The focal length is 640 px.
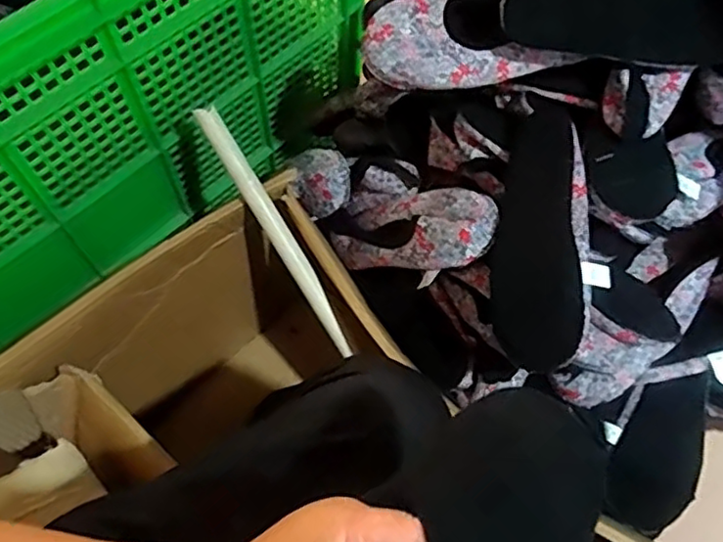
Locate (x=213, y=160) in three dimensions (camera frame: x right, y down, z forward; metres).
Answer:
(-0.201, -0.150, 0.861)

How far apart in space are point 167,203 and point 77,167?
168 millimetres

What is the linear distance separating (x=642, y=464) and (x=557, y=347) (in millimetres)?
269

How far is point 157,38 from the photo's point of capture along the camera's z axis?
64.7 centimetres

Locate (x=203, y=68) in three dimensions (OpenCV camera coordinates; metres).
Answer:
(-0.182, -0.231, 0.726)

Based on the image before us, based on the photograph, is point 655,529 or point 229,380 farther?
point 229,380

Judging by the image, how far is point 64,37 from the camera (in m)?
0.555

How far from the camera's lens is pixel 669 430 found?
2.477 feet

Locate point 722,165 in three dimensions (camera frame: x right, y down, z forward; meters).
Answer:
(0.394, -0.115, 0.703)

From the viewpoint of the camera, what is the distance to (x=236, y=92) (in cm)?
79.1

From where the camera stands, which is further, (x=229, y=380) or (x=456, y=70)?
(x=229, y=380)

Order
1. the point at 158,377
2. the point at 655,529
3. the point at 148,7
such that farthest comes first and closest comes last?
1. the point at 158,377
2. the point at 655,529
3. the point at 148,7

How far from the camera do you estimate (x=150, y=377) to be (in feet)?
2.701

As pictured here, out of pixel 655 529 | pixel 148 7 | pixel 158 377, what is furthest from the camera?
pixel 158 377

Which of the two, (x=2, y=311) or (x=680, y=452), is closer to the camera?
(x=680, y=452)

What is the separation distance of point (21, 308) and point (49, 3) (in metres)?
0.494

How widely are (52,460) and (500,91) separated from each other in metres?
0.617

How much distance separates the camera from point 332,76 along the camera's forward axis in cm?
93.6

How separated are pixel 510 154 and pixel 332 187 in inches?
8.81

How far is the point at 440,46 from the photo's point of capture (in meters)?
0.641

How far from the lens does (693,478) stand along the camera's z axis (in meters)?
0.733

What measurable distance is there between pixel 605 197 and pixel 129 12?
491 millimetres

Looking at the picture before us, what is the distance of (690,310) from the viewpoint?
0.726 meters
